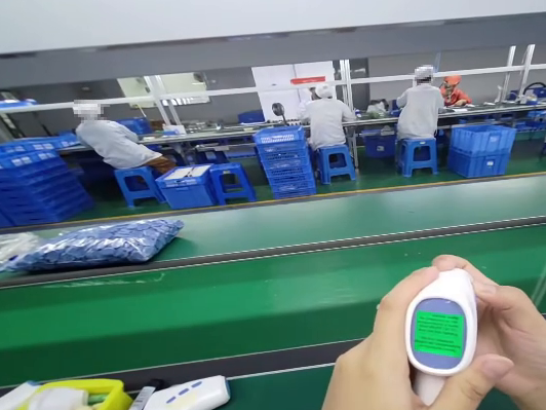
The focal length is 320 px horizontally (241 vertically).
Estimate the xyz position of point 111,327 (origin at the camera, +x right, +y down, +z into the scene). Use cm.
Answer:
(-26.4, 27.5, 57.1)

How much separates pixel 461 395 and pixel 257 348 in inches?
16.26

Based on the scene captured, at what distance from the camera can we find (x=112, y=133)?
3.939 m

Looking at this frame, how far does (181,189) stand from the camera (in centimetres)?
370.0

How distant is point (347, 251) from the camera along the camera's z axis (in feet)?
2.035

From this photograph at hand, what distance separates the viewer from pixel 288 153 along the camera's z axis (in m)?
3.238

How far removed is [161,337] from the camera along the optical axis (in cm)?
52.9

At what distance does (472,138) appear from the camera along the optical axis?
3175 millimetres

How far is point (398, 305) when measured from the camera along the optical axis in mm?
147

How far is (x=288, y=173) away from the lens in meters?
3.415

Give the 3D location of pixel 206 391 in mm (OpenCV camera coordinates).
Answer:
(-77, 287, 357)

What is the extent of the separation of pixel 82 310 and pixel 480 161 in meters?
3.735

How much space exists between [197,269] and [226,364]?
28.1 centimetres

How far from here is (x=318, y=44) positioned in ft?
2.337

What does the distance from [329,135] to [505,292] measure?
3798mm

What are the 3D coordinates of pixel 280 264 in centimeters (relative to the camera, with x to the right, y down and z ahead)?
(1.6, 15.3, 61.1)
